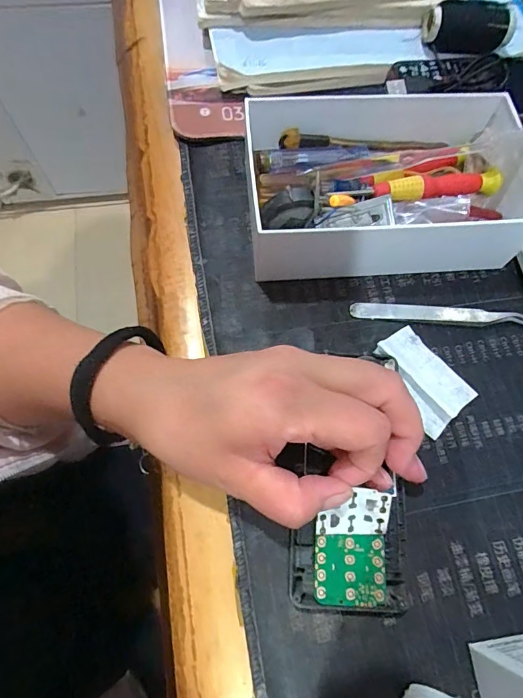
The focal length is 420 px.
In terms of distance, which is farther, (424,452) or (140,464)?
(140,464)

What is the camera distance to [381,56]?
0.311m

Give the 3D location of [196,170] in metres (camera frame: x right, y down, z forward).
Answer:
(-0.046, -0.126, 0.302)

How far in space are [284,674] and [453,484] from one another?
0.427ft

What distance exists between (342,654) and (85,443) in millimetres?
276

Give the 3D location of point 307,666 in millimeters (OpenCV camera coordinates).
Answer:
(22, 155, 202)

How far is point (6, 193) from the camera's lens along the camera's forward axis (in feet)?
3.680

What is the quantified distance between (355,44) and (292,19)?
0.162 feet

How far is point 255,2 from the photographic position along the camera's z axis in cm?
30.6

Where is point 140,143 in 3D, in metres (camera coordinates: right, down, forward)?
(-0.090, -0.152, 0.317)

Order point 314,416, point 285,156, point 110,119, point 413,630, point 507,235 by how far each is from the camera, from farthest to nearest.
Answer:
point 110,119
point 285,156
point 507,235
point 413,630
point 314,416

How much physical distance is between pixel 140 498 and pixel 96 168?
95.6 cm

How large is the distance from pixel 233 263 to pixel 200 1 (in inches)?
8.37

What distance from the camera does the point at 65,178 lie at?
3.597 ft

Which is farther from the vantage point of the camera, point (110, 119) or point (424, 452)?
point (110, 119)

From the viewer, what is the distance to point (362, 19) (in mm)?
318

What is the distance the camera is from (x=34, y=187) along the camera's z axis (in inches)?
43.88

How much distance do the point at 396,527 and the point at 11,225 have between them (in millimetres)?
1339

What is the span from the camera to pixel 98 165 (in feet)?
3.573

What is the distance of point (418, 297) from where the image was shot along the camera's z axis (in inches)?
10.75

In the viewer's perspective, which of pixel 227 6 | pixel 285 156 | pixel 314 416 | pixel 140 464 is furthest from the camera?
pixel 140 464

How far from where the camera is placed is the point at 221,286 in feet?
0.886

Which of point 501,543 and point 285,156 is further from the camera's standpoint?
point 285,156
